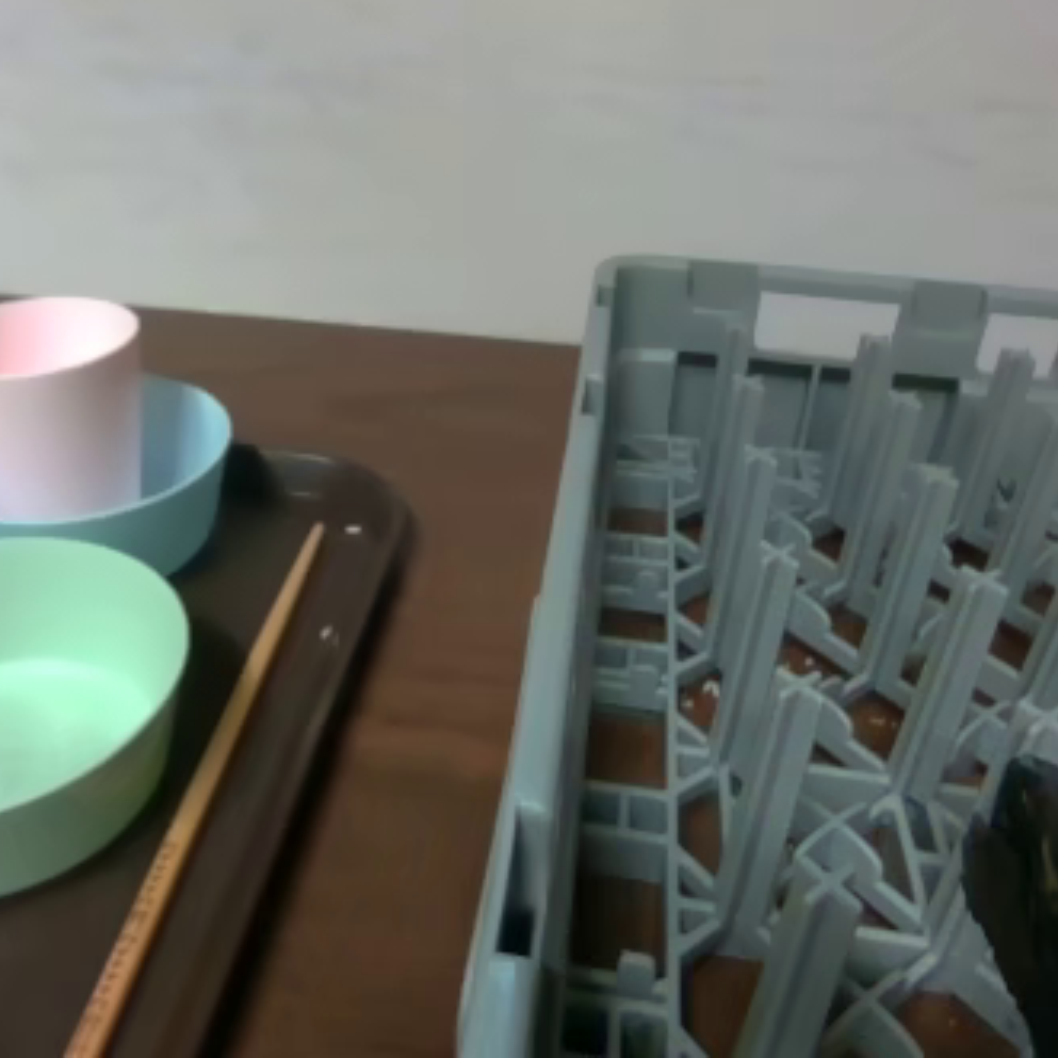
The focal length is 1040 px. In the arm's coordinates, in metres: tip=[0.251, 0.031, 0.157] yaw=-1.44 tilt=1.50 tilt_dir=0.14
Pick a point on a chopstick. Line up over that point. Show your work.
Chopstick: pixel (209, 787)
Where the gripper would land: below the picture
Offset right in the picture ≈ -0.073 m
Offset up in the picture ≈ 0.157 m
Picture right, in the arm's axes = (cos(yaw), sin(yaw)) = (cos(-1.44), sin(-1.44)) = (0.130, -0.991)
Picture up, in the arm's axes = (-sin(yaw), cos(yaw)) = (0.991, 0.130)
Move = offset right × picture right + offset up × picture up = -0.073 × (0.130, -0.991) + 0.157 × (0.991, 0.130) = (0.146, 0.093) m
Target = tip + move = (0.251, 0.031) + (0.146, 0.093) = (0.397, 0.124) m
Length of the move = √(0.146² + 0.093²) = 0.173 m
Lined up before the move (within 0.02 m)? 0.173 ≥ 0.02, so no
